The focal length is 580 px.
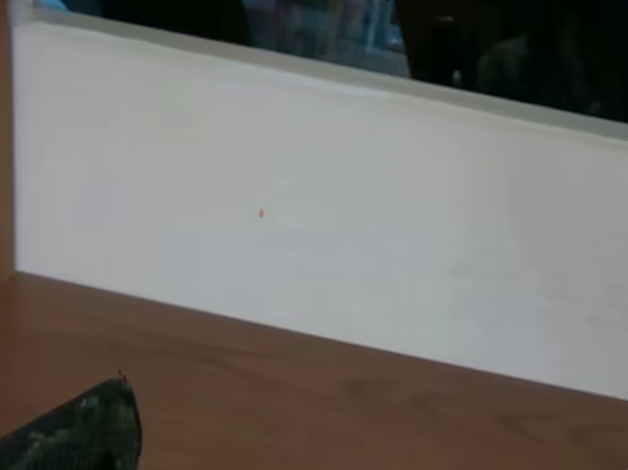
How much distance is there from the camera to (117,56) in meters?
0.778

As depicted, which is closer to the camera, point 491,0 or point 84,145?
point 491,0

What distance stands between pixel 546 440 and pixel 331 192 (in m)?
0.413

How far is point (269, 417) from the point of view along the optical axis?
0.685m

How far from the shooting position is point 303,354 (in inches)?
31.82

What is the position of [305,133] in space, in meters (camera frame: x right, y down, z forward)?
(-0.009, -0.133, 0.758)

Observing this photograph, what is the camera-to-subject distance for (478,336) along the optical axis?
31.48 inches

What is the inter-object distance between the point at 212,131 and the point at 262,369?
0.316 m

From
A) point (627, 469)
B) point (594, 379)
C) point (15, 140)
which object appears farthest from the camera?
point (15, 140)

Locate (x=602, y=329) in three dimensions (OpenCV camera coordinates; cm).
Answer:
(39.5, 13.1, 75.7)

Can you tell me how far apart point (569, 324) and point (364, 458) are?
34.2 cm

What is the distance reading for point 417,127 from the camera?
2.375 ft

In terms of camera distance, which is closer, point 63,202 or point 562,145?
point 562,145

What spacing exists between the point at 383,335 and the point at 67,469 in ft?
2.517

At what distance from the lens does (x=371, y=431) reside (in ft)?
2.225

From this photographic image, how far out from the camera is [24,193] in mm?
875

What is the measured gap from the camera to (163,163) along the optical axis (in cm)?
81.5

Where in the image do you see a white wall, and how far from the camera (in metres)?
(442, 242), 0.766 metres
